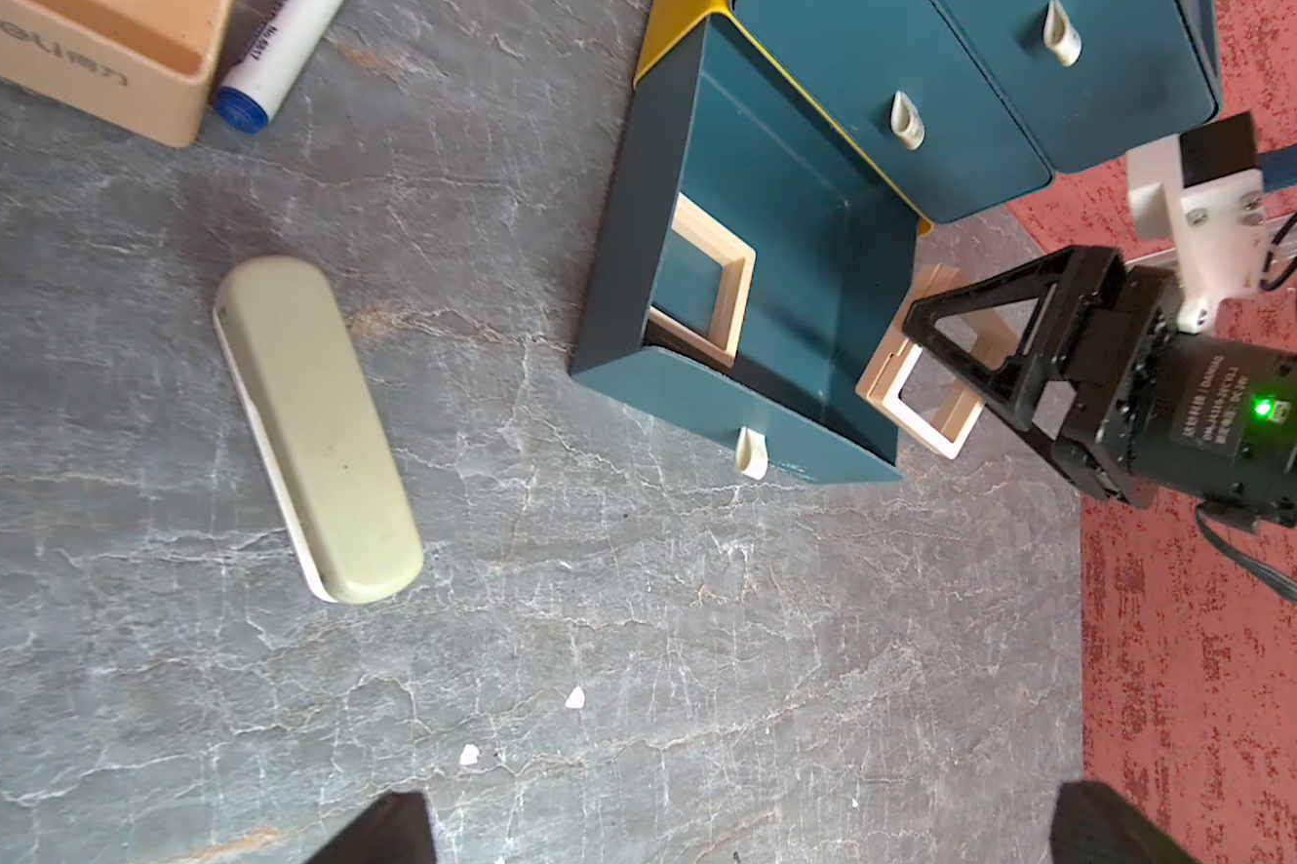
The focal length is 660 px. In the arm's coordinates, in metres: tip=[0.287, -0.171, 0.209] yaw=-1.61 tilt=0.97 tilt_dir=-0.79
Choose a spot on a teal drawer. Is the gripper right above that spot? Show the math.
Teal drawer: pixel (832, 6)
Spot straight below the gripper: (348, 676)
Error right in the picture ≈ 0.132 m
Error up in the picture ≈ 0.261 m
Picture right, in the arm's axes = (cos(yaw), sin(yaw)) = (cos(-1.61), sin(-1.61)) = (-0.039, -0.999)
Picture up, in the arm's axes = (-sin(yaw), cos(yaw)) = (0.999, -0.039)
Move = error right × picture right + error up × picture up = 0.132 × (-0.039, -0.999) + 0.261 × (0.999, -0.039) = (0.256, -0.142) m
Target = tip + move = (0.287, -0.171) + (0.256, -0.142) = (0.543, -0.313) m
Distance to move = √(0.256² + (-0.142)²) = 0.293 m
Lined up (within 0.02 m)? 0.293 ≥ 0.02, so no
